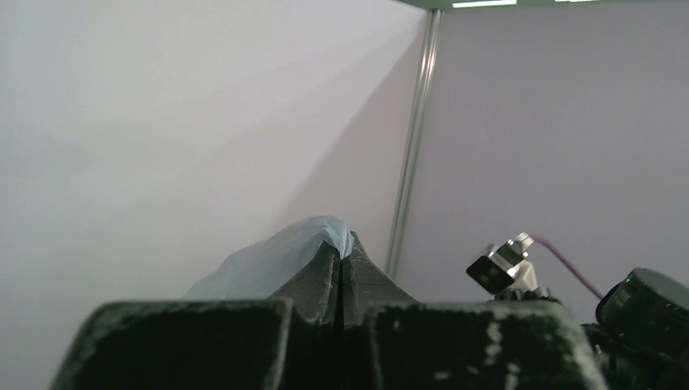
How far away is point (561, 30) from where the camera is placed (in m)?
0.686

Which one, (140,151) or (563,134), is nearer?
(140,151)

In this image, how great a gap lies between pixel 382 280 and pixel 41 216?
61.0 cm

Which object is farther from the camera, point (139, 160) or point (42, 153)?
point (139, 160)

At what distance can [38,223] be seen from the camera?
501 mm

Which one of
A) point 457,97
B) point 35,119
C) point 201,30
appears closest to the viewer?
point 35,119

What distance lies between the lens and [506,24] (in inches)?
30.12

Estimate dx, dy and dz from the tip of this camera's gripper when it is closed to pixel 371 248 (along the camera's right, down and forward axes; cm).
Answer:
(7.5, 13.2, 86.1)

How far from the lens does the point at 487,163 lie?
0.822 m

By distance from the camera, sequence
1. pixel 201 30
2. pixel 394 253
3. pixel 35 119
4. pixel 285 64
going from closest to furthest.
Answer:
pixel 35 119 < pixel 201 30 < pixel 285 64 < pixel 394 253

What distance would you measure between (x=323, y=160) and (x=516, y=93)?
0.449 metres

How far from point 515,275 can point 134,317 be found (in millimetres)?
382

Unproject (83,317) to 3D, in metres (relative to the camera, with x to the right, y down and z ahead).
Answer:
(-0.445, 0.204, 0.584)

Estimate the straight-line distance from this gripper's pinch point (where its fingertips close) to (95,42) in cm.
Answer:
52.2

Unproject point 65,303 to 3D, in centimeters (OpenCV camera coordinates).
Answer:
(-45.5, 17.3, 56.0)

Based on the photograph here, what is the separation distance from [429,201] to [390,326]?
95.7cm

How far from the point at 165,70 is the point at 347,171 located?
44.6 cm

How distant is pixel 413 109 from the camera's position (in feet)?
3.071

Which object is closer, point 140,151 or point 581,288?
point 140,151

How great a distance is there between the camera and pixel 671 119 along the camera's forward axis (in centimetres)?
57.4

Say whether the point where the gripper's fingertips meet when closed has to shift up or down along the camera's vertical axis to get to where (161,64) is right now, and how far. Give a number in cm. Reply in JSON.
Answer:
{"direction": "up", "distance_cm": 22.0}

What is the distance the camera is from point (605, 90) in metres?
0.640

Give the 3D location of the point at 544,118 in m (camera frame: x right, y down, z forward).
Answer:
(0.413, -0.163, 0.721)

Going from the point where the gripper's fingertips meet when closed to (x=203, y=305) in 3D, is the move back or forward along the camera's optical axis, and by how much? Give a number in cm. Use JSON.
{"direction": "back", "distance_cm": 11.7}

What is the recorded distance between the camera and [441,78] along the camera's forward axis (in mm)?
898

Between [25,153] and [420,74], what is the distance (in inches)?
32.02

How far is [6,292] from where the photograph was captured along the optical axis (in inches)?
19.96
